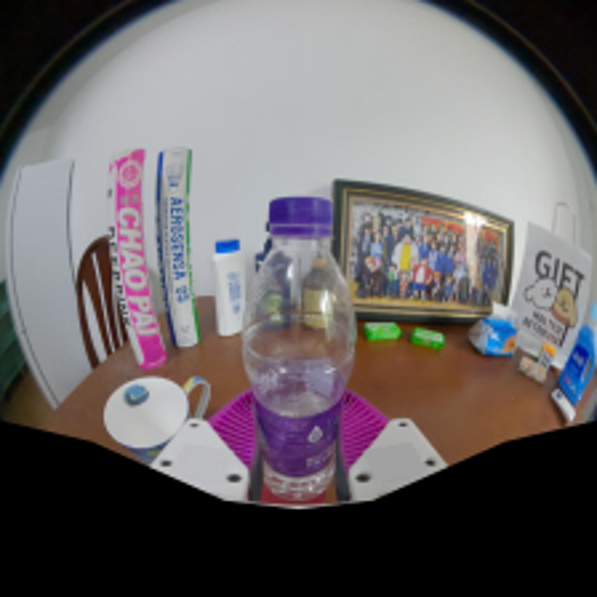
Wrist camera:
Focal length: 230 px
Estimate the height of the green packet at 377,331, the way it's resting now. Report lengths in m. 0.024
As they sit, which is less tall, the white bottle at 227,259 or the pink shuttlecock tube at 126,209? white bottle
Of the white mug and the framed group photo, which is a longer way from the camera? framed group photo
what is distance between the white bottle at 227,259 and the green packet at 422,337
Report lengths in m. 0.449
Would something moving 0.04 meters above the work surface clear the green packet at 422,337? yes
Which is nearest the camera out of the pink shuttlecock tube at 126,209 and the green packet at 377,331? pink shuttlecock tube
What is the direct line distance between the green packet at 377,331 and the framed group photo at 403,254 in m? 0.213
